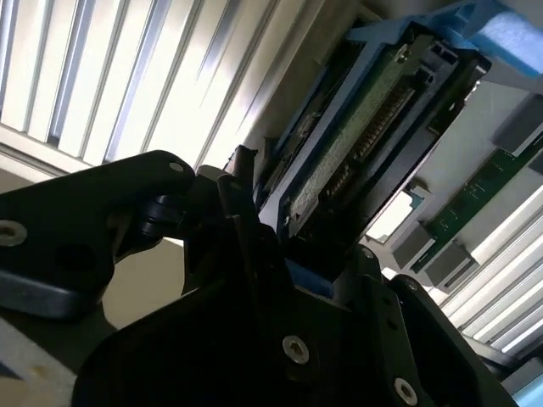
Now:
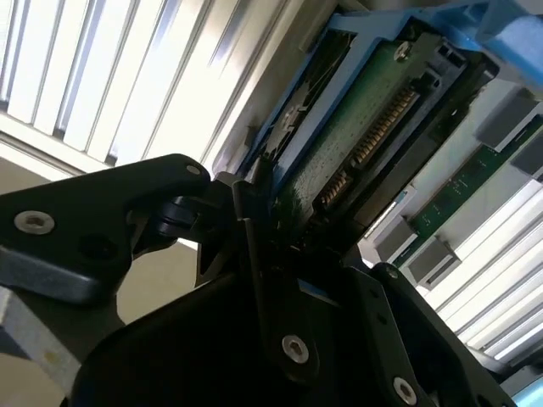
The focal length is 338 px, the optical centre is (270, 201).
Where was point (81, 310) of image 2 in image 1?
on the gripper
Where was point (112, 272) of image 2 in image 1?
on the gripper
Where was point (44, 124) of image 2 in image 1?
[38, 131]
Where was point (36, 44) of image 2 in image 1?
[25, 51]
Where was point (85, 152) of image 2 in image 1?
[80, 158]
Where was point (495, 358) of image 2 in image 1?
[501, 351]
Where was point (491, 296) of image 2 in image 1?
[496, 289]
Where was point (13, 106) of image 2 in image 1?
[6, 115]
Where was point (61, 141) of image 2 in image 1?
[56, 148]
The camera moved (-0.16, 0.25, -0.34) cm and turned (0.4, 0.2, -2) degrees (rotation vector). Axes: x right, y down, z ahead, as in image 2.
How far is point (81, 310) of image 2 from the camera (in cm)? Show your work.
Match in image 1: it moves with the camera, so can't triangulate
Estimated depth ≈ 6.6 cm
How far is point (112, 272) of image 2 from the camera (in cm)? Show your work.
Match in image 1: it moves with the camera, so can't triangulate
Estimated depth ≈ 6.7 cm
